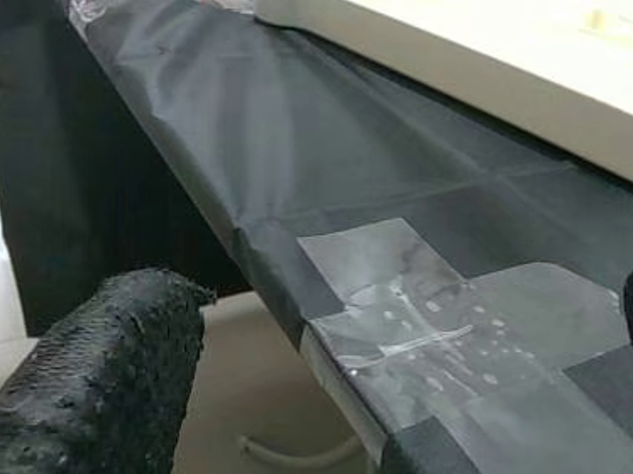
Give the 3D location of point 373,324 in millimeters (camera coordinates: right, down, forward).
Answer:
(22, 33, 261)

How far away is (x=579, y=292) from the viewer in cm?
28.7

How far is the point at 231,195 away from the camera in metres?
0.331

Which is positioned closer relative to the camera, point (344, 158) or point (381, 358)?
point (381, 358)

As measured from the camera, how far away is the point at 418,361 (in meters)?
0.245

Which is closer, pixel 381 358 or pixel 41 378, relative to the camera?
pixel 41 378

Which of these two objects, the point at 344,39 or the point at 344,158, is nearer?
the point at 344,158

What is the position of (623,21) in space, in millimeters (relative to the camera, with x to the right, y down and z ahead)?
(270, -190, 585)

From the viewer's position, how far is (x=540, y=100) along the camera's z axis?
0.412m

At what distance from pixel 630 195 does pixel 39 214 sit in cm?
71.2

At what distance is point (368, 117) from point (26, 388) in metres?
0.372

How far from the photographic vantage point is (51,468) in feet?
0.205

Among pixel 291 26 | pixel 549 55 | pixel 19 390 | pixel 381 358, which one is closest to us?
pixel 19 390

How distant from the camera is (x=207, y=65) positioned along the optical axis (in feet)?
1.551

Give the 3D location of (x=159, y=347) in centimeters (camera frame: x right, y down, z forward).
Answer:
(-1.9, 1.4, 8.6)

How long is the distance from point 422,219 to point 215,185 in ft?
0.331

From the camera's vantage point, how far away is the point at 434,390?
0.765 ft

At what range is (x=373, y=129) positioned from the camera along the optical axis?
1.348 ft

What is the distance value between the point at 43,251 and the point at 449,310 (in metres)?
0.739

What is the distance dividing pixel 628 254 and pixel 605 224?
27mm

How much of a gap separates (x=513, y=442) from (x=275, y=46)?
0.379m

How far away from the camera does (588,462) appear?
20.9cm

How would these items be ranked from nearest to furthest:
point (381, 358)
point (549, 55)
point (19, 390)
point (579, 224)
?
point (19, 390)
point (381, 358)
point (579, 224)
point (549, 55)
